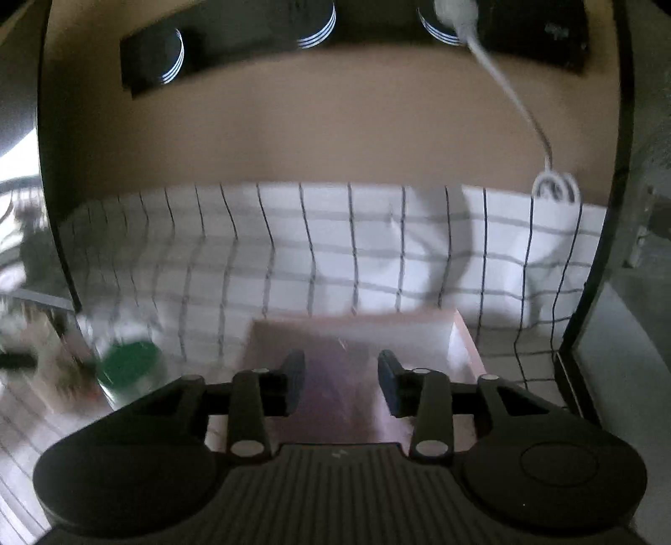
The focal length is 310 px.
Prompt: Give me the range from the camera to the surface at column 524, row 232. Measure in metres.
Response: 0.246m or so.

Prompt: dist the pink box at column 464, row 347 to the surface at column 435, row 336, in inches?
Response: It's about 1.6in.

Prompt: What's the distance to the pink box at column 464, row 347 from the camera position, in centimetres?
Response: Estimated at 25.2cm.

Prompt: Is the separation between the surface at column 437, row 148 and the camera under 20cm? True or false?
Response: False.

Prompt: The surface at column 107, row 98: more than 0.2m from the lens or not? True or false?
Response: True.

